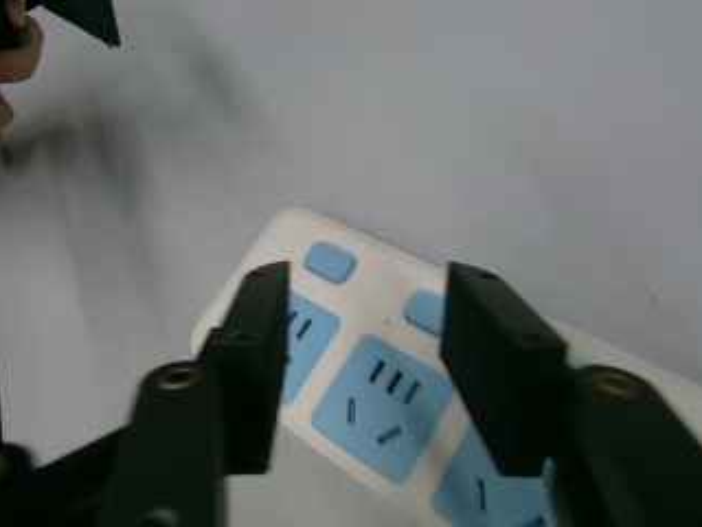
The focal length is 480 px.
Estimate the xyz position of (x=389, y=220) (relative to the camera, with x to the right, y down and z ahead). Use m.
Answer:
(0.016, -0.019, 0.210)

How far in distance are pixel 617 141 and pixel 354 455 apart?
16.4 centimetres

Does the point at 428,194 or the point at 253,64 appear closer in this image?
the point at 428,194

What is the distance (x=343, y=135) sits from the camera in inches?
9.36

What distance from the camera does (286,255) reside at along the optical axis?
0.586 feet

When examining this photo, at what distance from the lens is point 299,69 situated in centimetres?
26.7

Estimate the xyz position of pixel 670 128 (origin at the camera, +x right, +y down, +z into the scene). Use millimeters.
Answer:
(128, -54, 200)

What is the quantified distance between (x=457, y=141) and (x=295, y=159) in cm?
7.8

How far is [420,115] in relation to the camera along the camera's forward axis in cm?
23.2

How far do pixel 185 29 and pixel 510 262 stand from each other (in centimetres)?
26.2

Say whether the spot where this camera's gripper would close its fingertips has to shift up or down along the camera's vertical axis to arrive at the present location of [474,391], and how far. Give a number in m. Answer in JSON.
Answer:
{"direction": "down", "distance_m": 0.017}

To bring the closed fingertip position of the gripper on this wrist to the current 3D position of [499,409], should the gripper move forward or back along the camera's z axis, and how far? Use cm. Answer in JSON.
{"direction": "back", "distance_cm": 3.3}

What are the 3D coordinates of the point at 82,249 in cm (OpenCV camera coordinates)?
(-14.3, -0.8, 24.4)

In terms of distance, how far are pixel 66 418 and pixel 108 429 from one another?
24 millimetres

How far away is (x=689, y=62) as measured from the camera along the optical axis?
211mm

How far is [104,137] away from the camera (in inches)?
11.05

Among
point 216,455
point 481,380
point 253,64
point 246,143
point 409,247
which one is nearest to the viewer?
point 216,455

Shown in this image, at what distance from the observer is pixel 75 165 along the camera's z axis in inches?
10.83

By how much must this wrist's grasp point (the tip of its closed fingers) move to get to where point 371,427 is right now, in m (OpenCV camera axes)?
(0.005, 0.043, 0.031)

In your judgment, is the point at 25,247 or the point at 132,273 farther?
the point at 25,247

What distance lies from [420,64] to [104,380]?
0.217 m

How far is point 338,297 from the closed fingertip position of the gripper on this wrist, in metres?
0.054

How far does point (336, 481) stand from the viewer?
168 mm

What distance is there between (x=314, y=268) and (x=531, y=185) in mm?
99

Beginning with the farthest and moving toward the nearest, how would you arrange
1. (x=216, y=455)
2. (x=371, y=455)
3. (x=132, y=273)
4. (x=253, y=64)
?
(x=253, y=64), (x=132, y=273), (x=371, y=455), (x=216, y=455)

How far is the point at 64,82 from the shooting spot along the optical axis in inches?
12.48

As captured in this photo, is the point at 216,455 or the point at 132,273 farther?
the point at 132,273
